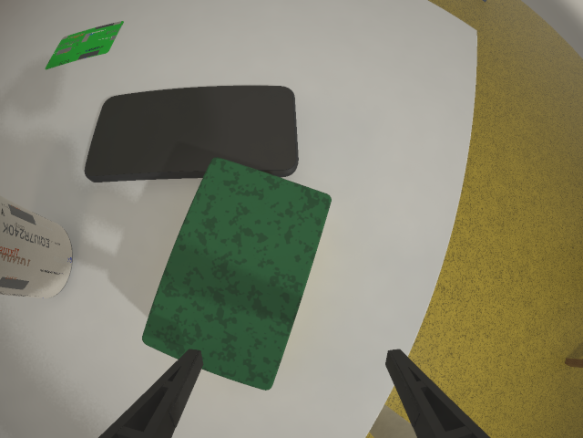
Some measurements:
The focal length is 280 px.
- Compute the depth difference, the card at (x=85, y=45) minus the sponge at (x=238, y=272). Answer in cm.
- 7.3 cm
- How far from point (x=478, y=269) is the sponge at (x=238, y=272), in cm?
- 106.4 cm
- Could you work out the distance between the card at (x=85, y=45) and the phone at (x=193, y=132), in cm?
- 19.4 cm
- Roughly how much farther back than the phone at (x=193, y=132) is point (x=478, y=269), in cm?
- 71.3 cm
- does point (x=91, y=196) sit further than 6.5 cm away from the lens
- Yes
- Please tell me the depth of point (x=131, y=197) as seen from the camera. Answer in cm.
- 16.3 cm
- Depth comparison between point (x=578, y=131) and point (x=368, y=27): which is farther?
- Point (x=578, y=131)
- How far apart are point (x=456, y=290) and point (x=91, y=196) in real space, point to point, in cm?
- 103.4 cm
